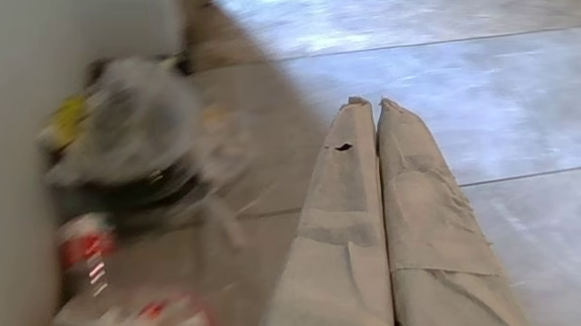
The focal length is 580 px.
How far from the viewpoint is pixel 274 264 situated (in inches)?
34.63

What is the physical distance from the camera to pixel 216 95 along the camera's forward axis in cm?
112.8

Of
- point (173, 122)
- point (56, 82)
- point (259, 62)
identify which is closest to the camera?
point (173, 122)

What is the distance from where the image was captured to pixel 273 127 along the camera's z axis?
1062mm

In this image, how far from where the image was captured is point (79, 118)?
0.825 metres

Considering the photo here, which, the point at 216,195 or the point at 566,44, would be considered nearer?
the point at 216,195

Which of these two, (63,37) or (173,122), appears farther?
(63,37)

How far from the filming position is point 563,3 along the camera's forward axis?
128.9 cm

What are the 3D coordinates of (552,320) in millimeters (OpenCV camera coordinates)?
(364, 219, 792)

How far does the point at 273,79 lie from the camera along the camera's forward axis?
115.4 centimetres

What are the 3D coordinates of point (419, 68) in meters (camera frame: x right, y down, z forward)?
(0.260, -0.191, 1.157)

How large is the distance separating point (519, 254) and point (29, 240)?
0.681 m

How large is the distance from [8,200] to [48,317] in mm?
169

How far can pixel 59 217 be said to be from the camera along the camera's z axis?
2.730 feet

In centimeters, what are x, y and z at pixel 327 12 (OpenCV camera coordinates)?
(8.3, -34.0, 129.8)

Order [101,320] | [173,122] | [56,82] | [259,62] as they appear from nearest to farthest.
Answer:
[101,320], [173,122], [56,82], [259,62]

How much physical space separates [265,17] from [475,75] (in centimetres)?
47.9

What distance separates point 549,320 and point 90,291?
632mm

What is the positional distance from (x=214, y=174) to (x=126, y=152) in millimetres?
167

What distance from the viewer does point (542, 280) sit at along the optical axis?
834 mm

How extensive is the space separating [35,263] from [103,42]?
1.638ft

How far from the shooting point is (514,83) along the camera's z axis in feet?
3.667

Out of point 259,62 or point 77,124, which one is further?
point 259,62
